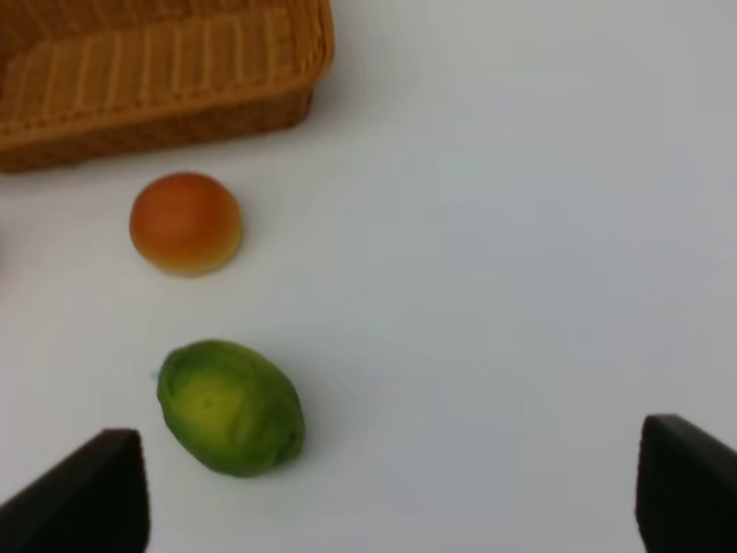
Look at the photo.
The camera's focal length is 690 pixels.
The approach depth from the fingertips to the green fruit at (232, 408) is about 18.0 centimetres.
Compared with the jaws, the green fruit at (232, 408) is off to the left.
